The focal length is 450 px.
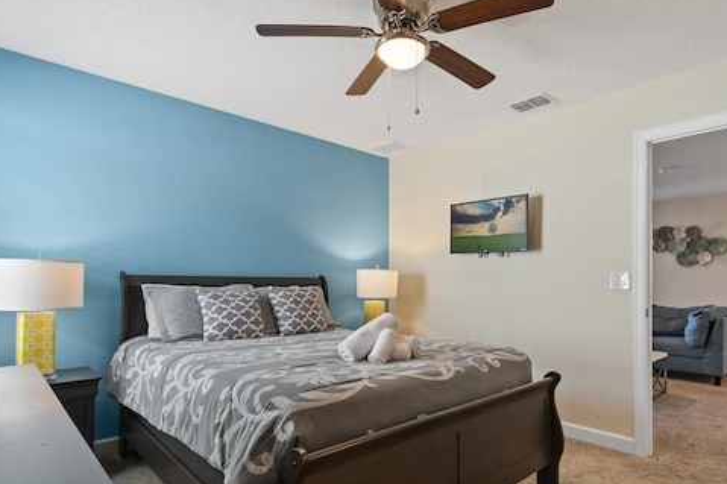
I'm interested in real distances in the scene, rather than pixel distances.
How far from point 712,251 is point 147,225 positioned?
758 cm

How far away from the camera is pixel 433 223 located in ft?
14.8

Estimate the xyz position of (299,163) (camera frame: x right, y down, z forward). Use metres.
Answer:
(-0.59, -0.73, 4.28)

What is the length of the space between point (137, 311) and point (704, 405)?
4.95 metres

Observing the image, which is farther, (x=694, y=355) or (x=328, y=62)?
(x=694, y=355)

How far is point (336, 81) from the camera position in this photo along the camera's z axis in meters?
3.14

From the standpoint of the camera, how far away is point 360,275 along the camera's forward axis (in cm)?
432

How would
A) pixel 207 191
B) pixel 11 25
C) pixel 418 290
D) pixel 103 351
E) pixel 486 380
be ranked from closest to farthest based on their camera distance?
1. pixel 486 380
2. pixel 11 25
3. pixel 103 351
4. pixel 207 191
5. pixel 418 290

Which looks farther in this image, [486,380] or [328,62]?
[328,62]

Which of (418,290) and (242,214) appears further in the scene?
(418,290)

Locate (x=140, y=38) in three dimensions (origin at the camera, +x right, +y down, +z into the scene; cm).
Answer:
(-128, -116, 270)

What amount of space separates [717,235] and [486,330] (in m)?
5.06

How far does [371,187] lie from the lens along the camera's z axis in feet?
16.0

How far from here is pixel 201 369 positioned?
6.85 ft

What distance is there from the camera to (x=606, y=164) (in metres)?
3.25

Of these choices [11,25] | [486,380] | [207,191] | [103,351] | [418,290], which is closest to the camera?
[486,380]

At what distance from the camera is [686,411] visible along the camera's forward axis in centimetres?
380

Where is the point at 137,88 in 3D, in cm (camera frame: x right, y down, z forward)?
(-163, -110, 337)

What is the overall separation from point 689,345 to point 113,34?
6153mm

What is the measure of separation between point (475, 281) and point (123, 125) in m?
3.07

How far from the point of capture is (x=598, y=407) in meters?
3.14

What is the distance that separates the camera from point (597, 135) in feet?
10.9

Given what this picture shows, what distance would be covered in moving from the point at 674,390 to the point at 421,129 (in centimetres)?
389
